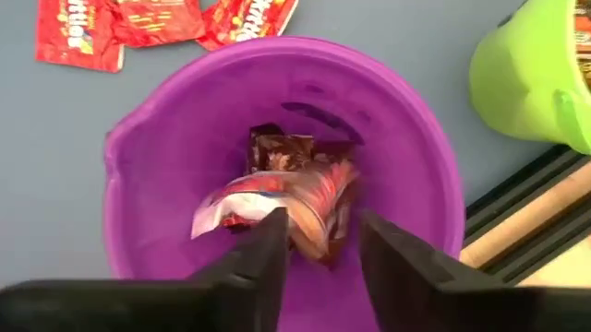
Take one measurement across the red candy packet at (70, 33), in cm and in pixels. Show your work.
Real size ~ 6.6 cm
Opposite edges: (37, 31), (115, 36)
Size in pixels = sqrt((115 - 37)**2 + (36 - 31)**2) = 78 px
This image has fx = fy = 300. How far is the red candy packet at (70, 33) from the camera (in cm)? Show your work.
Distance from the camera = focal length * real size / size in pixels = 300 * 6.6 / 78 = 25.4 cm
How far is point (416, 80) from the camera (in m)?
0.265
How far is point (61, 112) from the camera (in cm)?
26.0
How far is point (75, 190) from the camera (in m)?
0.263
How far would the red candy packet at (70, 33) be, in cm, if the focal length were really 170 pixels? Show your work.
Distance from the camera = focal length * real size / size in pixels = 170 * 6.6 / 78 = 14.4 cm
